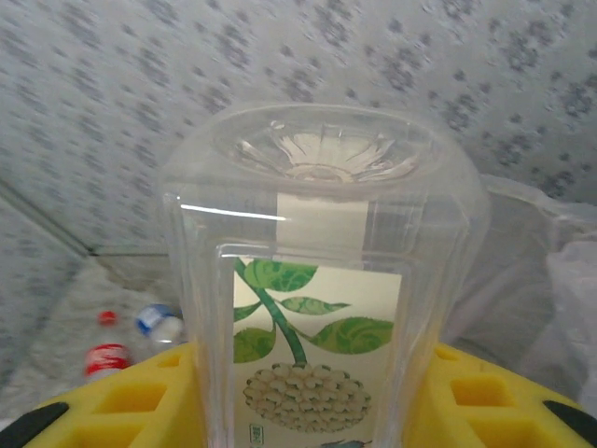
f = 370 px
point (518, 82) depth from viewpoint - 14.6in
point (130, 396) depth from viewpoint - 2.6in
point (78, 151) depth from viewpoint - 24.0in
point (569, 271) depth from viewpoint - 8.2in
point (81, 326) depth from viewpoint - 28.1in
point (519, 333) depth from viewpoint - 13.8in
